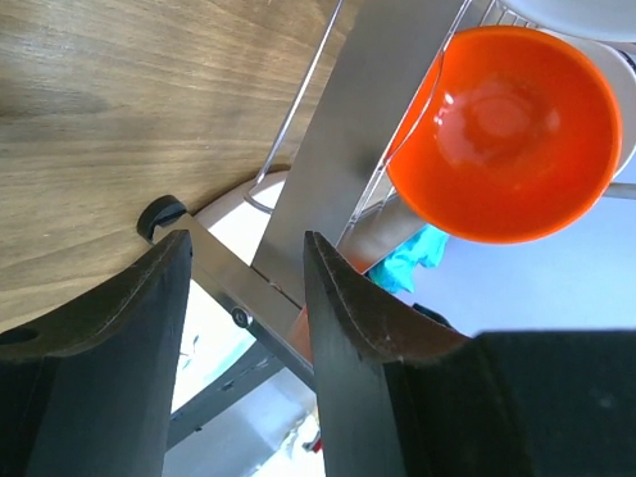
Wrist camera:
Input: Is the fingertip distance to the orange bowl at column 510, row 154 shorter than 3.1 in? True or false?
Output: False.
